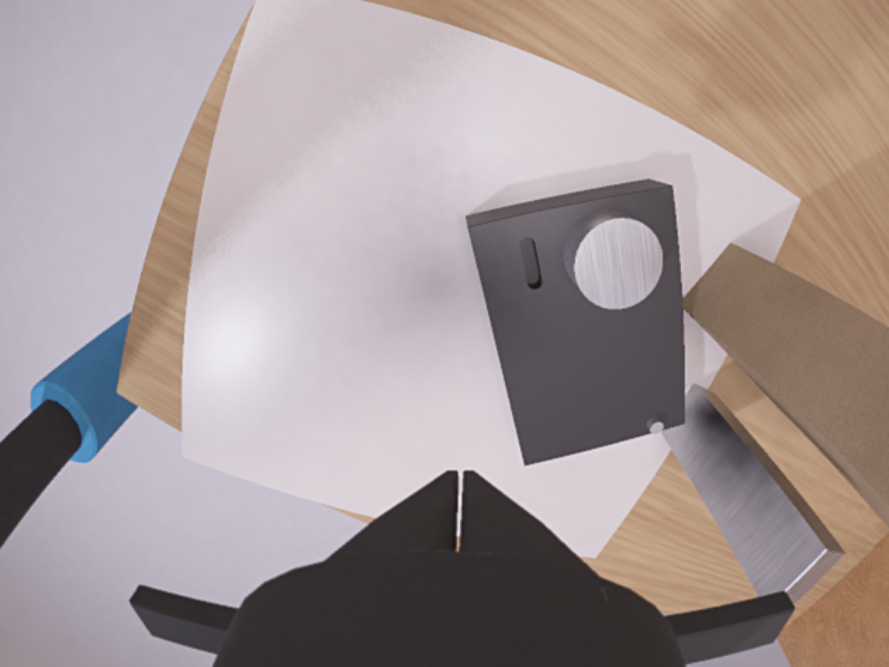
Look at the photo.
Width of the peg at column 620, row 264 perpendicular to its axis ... 5.0 cm
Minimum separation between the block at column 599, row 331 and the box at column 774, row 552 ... 1.3 cm
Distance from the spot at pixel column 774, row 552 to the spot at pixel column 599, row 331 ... 17.1 cm
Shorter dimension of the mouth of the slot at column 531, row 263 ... 0.9 cm
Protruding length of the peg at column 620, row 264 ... 2.7 cm
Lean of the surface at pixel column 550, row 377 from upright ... 90°
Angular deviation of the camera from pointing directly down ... 24°
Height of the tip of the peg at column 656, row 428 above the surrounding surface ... 0.7 cm
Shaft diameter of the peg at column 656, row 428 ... 1.0 cm
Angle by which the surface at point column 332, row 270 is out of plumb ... 90°
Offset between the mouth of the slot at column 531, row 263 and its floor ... 1.1 cm
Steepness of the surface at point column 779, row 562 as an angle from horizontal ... 90°
